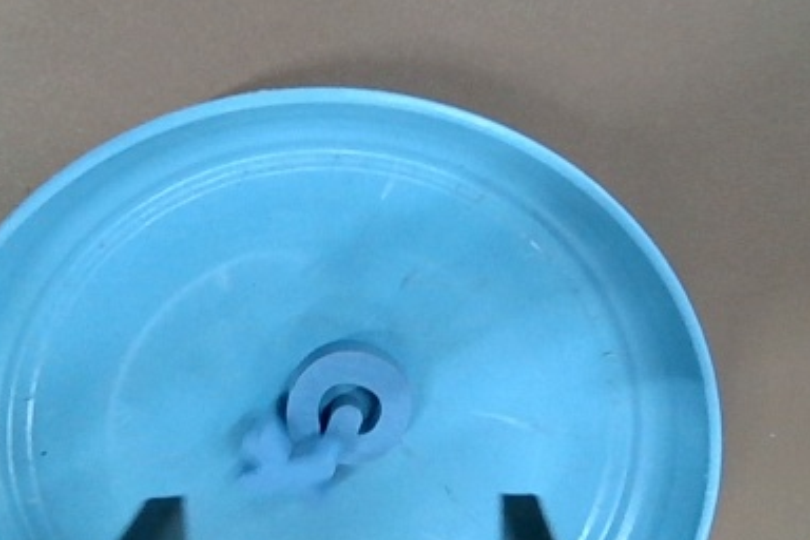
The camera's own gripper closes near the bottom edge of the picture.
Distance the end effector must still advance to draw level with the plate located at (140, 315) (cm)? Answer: 4.3 centimeters
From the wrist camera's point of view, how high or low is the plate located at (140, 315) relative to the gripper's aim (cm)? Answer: up by 3.5 centimeters
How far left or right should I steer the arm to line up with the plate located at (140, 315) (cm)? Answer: left by 5.2 centimeters
